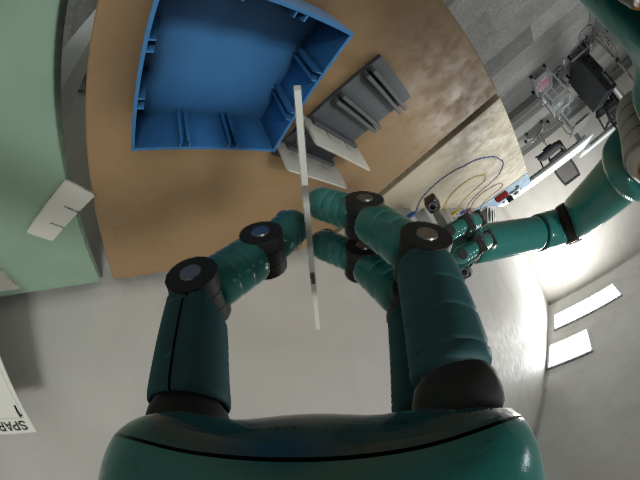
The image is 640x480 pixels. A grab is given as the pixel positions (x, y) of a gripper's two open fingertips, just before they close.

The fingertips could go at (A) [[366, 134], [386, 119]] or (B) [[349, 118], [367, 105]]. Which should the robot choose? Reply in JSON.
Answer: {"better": "B", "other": "slips"}

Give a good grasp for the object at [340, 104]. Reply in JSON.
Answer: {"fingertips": [[347, 120], [369, 102]]}

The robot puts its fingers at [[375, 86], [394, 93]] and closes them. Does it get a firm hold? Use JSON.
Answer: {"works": false, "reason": "too_narrow"}

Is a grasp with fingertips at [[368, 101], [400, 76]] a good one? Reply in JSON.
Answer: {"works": true}

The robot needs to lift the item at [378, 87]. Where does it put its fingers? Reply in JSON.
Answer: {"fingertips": [[374, 98], [396, 81]]}

